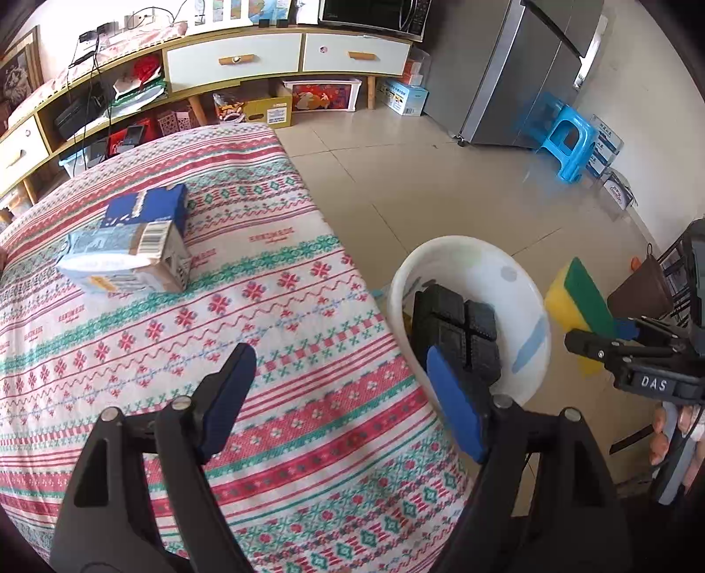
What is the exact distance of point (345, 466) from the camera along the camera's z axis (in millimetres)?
137

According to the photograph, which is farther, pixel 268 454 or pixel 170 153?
pixel 170 153

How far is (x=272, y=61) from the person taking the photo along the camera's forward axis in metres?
0.70

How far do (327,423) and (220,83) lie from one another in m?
1.01

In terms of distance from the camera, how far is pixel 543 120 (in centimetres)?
104.8

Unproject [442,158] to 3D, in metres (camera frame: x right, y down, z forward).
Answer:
(0.400, -0.469, 0.946)

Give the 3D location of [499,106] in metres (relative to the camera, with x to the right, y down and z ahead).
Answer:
(0.685, -0.736, 0.849)

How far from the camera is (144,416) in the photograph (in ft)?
0.20

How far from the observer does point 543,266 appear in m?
0.72

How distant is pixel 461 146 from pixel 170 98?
1.20 meters

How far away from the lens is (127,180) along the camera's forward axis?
236 mm

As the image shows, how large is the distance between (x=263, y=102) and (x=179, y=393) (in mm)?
946

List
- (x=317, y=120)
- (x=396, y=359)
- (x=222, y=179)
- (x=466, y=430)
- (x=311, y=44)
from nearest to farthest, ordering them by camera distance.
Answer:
1. (x=466, y=430)
2. (x=396, y=359)
3. (x=222, y=179)
4. (x=311, y=44)
5. (x=317, y=120)

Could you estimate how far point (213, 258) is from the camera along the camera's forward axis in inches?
7.89

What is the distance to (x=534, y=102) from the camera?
2.908ft

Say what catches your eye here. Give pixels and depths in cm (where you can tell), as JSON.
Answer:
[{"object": "black block", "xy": [458, 331], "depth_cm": 26.1}, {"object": "sponge", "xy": [577, 304]}, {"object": "blue stool", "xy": [569, 146]}, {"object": "grey fridge", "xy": [529, 71]}, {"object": "bin", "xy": [505, 259], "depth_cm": 26.3}, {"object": "patterned tablecloth", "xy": [287, 273], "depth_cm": 20.7}]

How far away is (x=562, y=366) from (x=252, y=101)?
128.0 cm

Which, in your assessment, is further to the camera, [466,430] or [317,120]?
[317,120]
